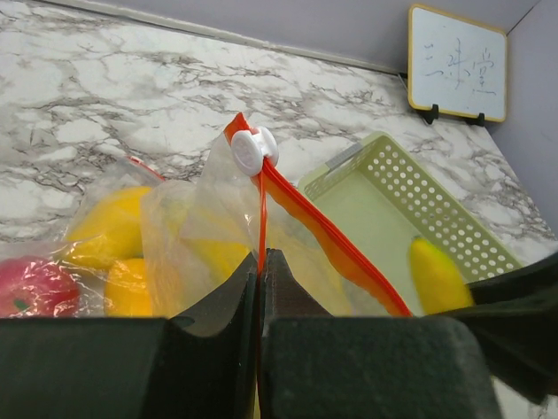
Q: Determine whether the point at <439, 309> is positioned at a distance of less than 10 centimetres from the camera. (Y/N)
A: N.
Q: Estimate, in the real 3D scene, the distance from the point at <262, 288> to the point at <47, 392>. Tell me briefly.
A: Measured in 3D, the distance from the point at <262, 288> to the point at <47, 392> is 7.5 centimetres.
Q: Check: the point at <173, 82> nearer than 110 centimetres to camera? (Y/N)
A: Y.
Q: How far is the point at <173, 82> away from the point at <280, 141>? Tell me briefly.
A: Taking depth into account, the point at <173, 82> and the point at <280, 141> are 18.8 centimetres apart.
